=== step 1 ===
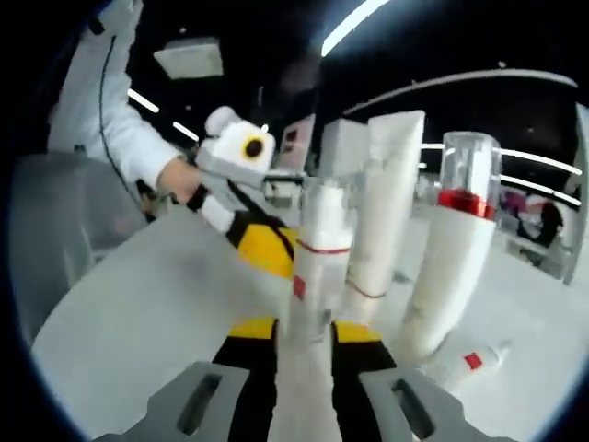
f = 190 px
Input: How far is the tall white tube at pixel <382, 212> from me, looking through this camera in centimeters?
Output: 14.1
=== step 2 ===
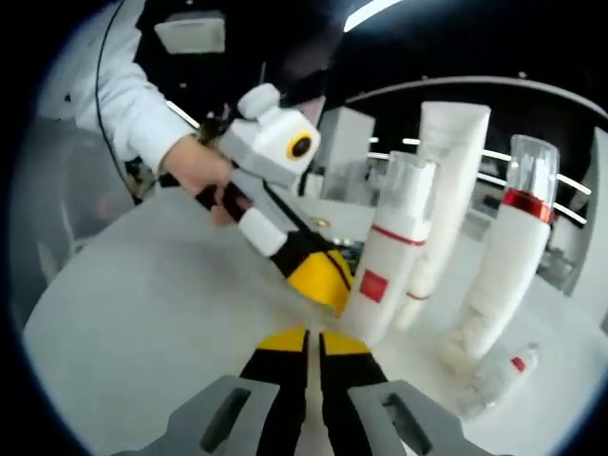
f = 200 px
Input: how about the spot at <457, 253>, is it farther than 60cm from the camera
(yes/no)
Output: No
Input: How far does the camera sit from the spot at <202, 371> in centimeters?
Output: 7.7
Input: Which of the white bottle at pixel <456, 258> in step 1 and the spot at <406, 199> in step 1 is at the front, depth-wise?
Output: white bottle at pixel <456, 258> in step 1
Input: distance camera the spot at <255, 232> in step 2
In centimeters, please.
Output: 13.0
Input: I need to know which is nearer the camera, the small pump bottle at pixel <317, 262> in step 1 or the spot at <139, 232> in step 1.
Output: small pump bottle at pixel <317, 262> in step 1
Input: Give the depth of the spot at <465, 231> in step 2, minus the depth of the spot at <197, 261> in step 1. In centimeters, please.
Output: 111.7
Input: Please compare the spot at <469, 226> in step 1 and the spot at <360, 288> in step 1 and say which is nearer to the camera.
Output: spot at <469, 226> in step 1
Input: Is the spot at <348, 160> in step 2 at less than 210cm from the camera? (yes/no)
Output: No
